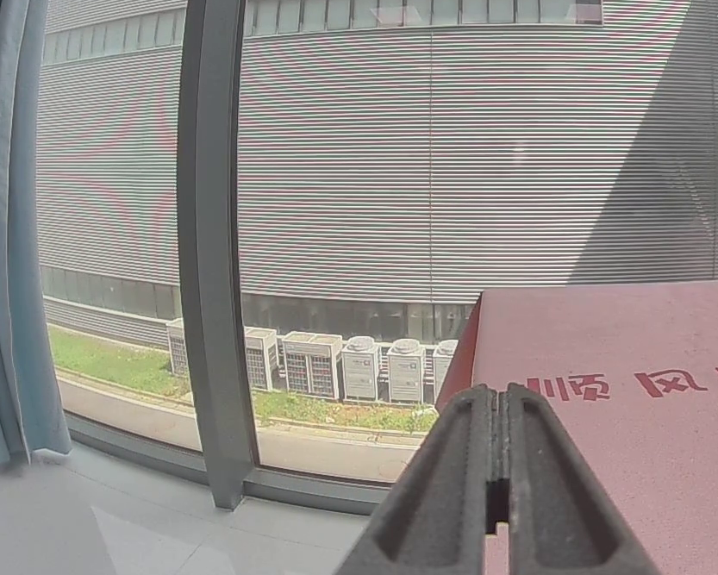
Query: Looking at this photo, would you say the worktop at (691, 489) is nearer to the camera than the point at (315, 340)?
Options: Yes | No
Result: Yes
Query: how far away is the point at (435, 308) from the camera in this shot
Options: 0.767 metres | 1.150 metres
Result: 1.150 metres
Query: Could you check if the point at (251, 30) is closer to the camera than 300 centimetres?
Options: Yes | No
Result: Yes
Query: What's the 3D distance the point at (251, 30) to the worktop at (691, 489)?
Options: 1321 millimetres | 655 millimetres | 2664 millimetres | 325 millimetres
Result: 1321 millimetres
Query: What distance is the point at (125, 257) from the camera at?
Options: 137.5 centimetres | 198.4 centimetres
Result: 137.5 centimetres
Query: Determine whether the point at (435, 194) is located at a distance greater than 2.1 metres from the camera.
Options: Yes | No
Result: No
